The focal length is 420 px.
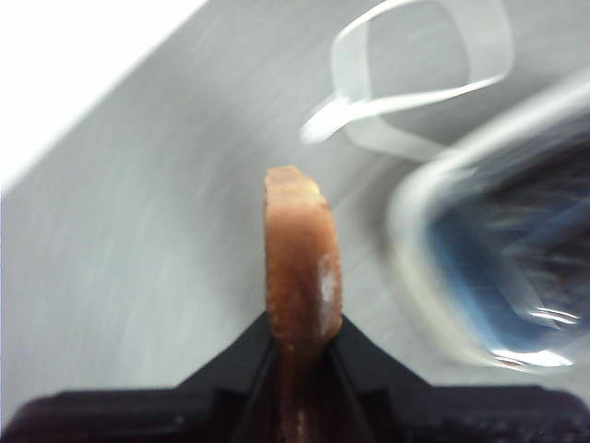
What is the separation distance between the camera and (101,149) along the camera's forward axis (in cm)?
58.6

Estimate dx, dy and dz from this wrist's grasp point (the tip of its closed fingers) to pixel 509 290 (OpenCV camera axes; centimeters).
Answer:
(12.5, 1.2, 13.3)

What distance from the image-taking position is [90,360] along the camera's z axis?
1.642 feet

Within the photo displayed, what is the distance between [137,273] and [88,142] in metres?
0.214

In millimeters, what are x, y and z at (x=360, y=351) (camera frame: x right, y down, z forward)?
(13, 28, 92)

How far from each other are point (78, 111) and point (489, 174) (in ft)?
1.853

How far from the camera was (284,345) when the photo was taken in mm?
98

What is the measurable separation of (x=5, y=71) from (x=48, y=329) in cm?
31.4

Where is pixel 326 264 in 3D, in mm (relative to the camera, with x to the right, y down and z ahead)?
(6, 10, 97)

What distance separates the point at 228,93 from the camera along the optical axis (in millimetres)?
571

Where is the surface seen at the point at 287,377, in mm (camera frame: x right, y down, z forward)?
(-4, 37, 100)

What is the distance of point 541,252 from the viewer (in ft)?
0.860

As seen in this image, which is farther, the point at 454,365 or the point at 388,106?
the point at 388,106

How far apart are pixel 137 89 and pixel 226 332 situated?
0.372 meters

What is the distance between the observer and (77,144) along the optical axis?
597 mm

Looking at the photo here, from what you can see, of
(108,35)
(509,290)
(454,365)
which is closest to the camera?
(509,290)

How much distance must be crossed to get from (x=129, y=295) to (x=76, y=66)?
0.310 meters

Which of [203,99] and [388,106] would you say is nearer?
[388,106]

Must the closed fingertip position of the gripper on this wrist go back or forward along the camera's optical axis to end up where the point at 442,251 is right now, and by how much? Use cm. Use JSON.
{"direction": "forward", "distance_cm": 14.7}

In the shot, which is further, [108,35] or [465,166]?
[108,35]

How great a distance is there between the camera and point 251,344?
9.5 cm

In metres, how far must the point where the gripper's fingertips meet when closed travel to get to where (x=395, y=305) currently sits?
0.341

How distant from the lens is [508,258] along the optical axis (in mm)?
262

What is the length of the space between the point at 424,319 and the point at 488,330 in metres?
0.186

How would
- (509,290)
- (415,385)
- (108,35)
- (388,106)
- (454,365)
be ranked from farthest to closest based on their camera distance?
(108,35)
(388,106)
(454,365)
(509,290)
(415,385)

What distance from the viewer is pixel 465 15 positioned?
520 millimetres

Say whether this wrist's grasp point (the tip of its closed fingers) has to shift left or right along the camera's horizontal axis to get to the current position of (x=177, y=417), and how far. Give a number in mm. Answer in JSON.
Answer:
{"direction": "left", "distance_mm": 17}
